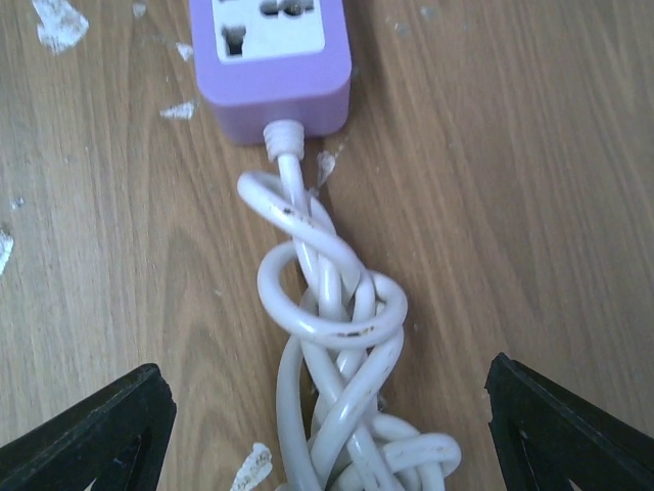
Q1. Is the plug seen at (x=273, y=60) within a radius of 150 mm around the gripper fingertips? Return a boolean.
A1. true

